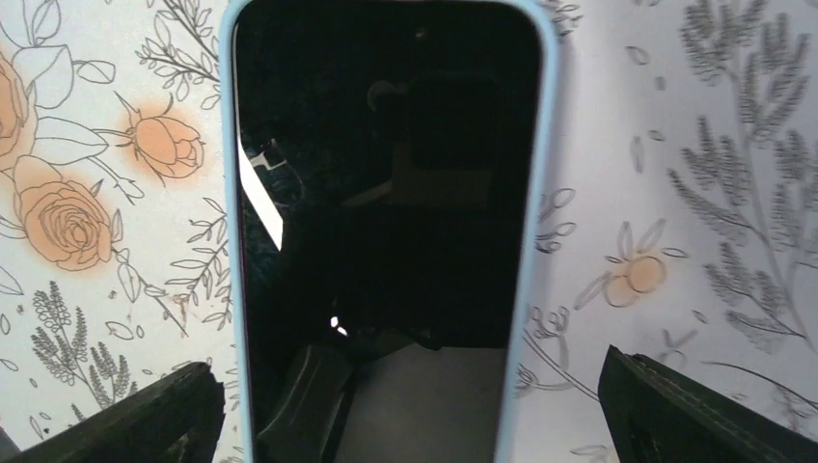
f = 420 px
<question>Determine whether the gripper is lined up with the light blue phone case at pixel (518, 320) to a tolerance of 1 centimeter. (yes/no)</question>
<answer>no</answer>
